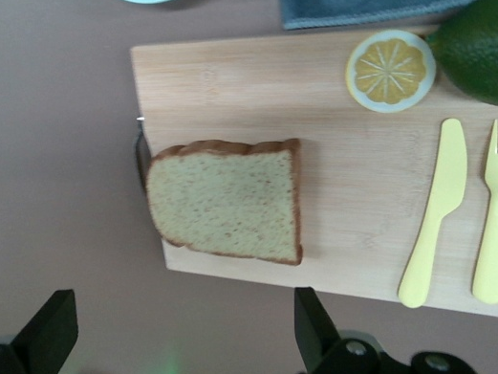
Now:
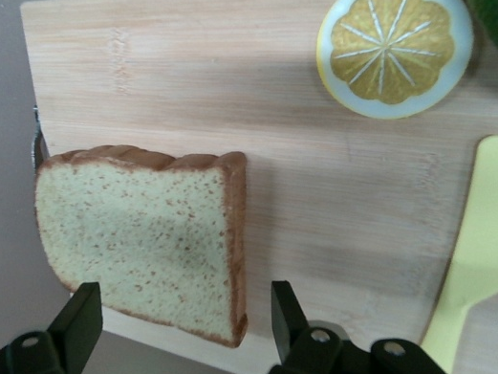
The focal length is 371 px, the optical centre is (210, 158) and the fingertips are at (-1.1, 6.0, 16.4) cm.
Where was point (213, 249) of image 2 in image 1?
[283, 201]
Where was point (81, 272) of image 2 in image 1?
[183, 229]
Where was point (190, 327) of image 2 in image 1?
[266, 256]
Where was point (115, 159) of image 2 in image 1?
[212, 150]
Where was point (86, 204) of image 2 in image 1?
[189, 182]
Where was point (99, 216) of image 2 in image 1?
[199, 189]
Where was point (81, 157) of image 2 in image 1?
[186, 150]
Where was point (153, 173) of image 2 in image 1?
[241, 157]
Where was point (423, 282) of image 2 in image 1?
[414, 207]
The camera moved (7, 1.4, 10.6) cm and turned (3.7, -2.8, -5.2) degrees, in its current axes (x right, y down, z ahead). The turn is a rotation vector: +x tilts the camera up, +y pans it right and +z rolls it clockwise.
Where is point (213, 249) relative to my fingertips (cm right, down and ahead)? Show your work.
Match in image 1: (283, 201)
Lens distortion: small
With the camera's turn undone = (283, 201) rotated by (-3.7, 2.8, 5.2) degrees = (297, 234)
Parallax in x = 297 - 213 = 84 px
Pixels from centre = 297 - 210 = 87 px
Depth = (focal length * move right - pixels from centre * move ahead) / parallax = (371 * 7 - 87 * 10.6) / 84 = (2597 - 922.2) / 84 = 1674.8 / 84 = 19.9 cm
Right of the camera = (x - centre x) * depth / focal length = (213 - 210) * 19.9 / 371 = 0.2 cm
Down from the camera = (y - centre y) * depth / focal length = (249 - 158) * 19.9 / 371 = 4.9 cm
From the fingertips = (right, down, depth) - fingertips = (0.2, 4.9, 19.9) - (-1.1, 6.0, 16.4) = (1.3, -1.1, 3.5) cm
Would the fingertips close on that exact spot? no
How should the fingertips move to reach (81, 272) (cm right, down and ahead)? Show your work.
Match in image 1: (183, 229)
Lens distortion: small
With the camera's turn undone = (183, 229) rotated by (-3.7, 2.8, 5.2) degrees = (193, 252)
Parallax in x = 193 - 81 = 112 px
Pixels from centre = 193 - 210 = -17 px
Depth = (focal length * move right - pixels from centre * move ahead) / parallax = (371 * 7 - (-17) * 10.6) / 112 = (2597 - (-180.2)) / 112 = 2777.2 / 112 = 24.8 cm
Right of the camera = (x - centre x) * depth / focal length = (81 - 210) * 24.8 / 371 = -8.6 cm
Down from the camera = (y - centre y) * depth / focal length = (272 - 158) * 24.8 / 371 = 7.6 cm
From the fingertips = (right, down, depth) - fingertips = (-8.6, 7.6, 24.8) - (-1.1, 6.0, 16.4) = (-7.5, 1.6, 8.4) cm
Would the fingertips close on that exact spot? no
